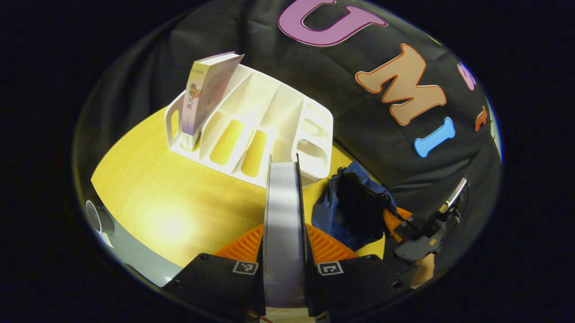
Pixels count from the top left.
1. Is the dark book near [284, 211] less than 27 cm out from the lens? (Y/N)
Y
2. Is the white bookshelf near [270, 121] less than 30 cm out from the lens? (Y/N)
N
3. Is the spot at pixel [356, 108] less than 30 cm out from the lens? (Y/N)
N
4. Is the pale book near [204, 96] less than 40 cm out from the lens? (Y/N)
Y
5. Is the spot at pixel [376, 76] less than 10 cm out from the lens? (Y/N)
N
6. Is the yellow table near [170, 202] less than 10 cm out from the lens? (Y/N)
N
